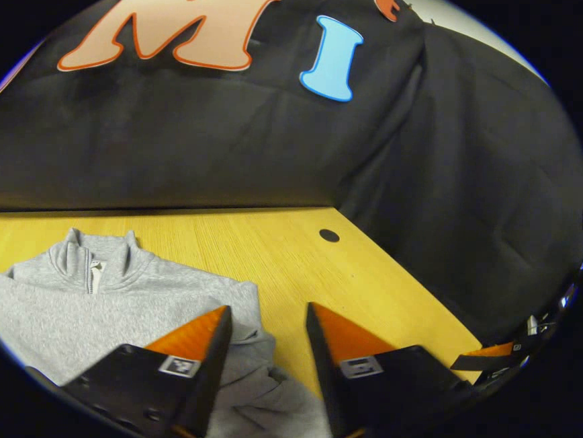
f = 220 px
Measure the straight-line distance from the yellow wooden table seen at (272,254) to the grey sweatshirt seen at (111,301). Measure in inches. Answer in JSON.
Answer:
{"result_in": 10.5}
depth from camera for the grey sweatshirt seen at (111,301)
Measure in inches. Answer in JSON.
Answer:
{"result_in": 6.6}
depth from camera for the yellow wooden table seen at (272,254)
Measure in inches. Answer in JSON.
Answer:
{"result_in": 14.3}
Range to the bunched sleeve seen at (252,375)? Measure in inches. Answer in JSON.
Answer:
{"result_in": 5.9}
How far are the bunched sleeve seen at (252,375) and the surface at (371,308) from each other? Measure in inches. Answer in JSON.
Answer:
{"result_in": 9.1}
